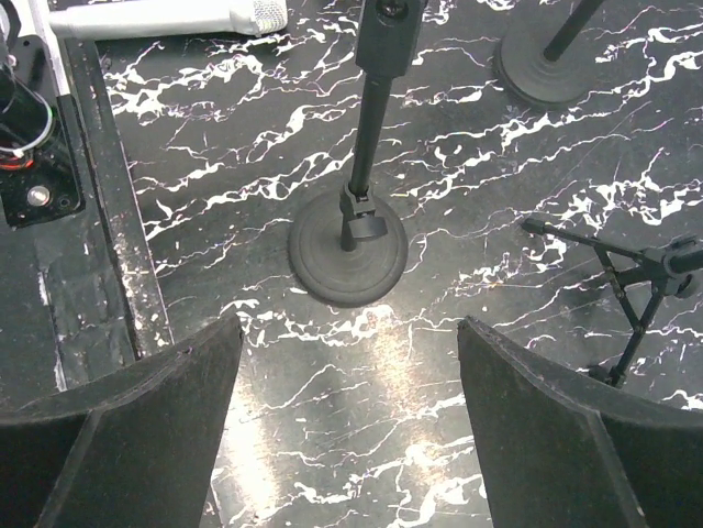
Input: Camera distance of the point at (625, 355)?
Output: 15.4 inches
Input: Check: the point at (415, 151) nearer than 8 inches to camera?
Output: no
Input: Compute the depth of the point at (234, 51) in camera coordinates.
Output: 17.9 inches
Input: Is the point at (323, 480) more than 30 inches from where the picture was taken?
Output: no
